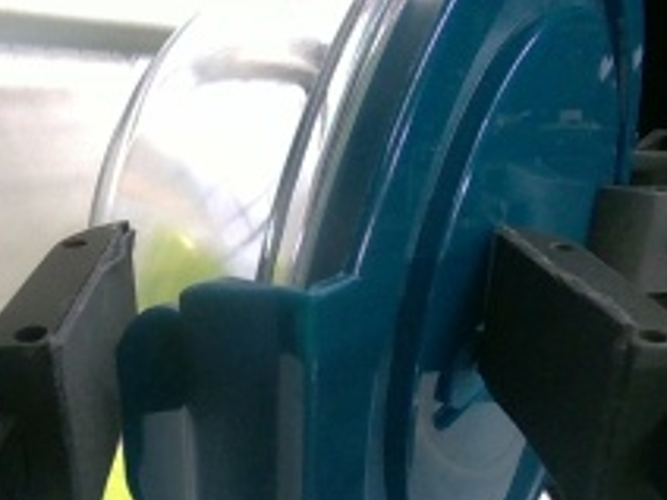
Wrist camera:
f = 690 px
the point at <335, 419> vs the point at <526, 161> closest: point at <335, 419>
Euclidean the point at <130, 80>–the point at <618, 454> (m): 0.42
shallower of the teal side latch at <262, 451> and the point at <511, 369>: teal side latch at <262, 451>
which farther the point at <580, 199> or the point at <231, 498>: point at <580, 199>
